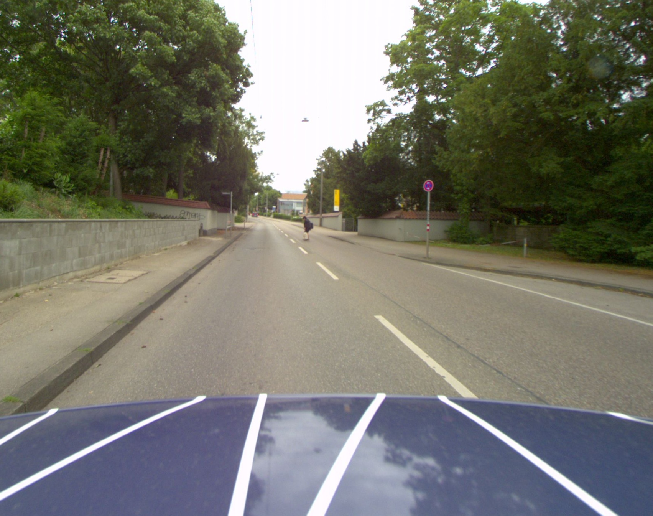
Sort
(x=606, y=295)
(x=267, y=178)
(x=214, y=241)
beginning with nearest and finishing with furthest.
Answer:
(x=606, y=295) → (x=214, y=241) → (x=267, y=178)

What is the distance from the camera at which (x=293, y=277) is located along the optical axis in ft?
31.2

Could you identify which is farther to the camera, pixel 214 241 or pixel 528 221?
pixel 528 221

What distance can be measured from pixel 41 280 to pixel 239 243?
14936 millimetres

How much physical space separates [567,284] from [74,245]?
11.9 m

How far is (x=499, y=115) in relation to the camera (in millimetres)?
13078

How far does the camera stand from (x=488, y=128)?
46.1 feet

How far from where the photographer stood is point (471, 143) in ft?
45.3

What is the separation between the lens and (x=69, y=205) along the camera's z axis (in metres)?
9.42

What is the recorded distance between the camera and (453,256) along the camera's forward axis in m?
16.6

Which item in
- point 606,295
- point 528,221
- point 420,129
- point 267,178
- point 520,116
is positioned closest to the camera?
point 606,295

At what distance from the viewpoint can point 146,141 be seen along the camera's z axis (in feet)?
50.1

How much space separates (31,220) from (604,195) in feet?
59.1

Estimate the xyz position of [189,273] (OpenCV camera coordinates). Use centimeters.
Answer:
(-373, 43, 894)

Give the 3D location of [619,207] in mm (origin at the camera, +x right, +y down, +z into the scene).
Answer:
(9458, -1792, 13494)

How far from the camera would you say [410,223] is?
23.4 m

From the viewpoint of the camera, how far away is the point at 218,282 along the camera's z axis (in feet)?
27.8

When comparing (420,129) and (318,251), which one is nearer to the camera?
(318,251)

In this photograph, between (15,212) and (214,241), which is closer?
(15,212)

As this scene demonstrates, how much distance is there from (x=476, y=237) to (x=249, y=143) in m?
23.8

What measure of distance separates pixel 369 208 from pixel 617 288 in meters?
17.6

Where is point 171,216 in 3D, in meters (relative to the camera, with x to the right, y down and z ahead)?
(-10.21, -2.66, 21.13)

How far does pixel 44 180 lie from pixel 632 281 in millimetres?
16679
